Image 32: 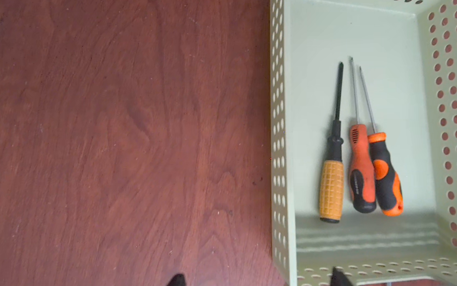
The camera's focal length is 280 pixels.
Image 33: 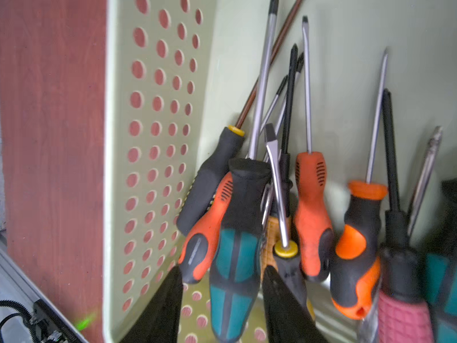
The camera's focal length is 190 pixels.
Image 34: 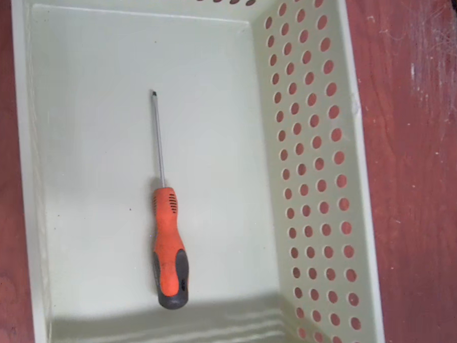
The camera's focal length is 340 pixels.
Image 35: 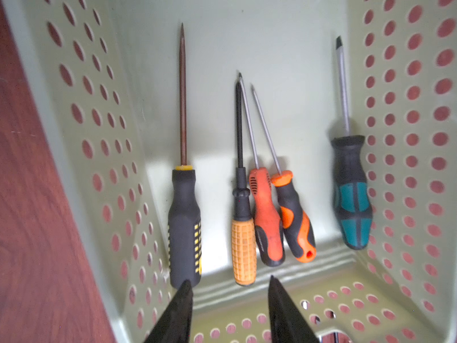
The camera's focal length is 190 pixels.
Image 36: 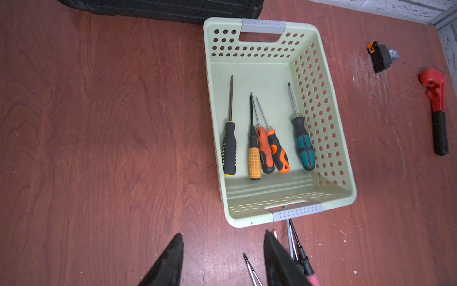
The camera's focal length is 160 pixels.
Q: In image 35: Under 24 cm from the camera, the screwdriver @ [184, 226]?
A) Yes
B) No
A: A
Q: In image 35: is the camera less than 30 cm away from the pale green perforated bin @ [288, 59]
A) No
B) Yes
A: B
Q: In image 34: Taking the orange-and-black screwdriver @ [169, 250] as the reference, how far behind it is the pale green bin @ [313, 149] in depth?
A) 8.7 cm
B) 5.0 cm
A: B
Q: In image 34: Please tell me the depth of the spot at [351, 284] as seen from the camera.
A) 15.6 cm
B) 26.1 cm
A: B
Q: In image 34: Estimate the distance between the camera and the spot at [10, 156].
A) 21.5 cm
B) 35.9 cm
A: A
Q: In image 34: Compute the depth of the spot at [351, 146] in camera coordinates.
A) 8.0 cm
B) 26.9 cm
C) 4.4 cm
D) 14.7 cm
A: B
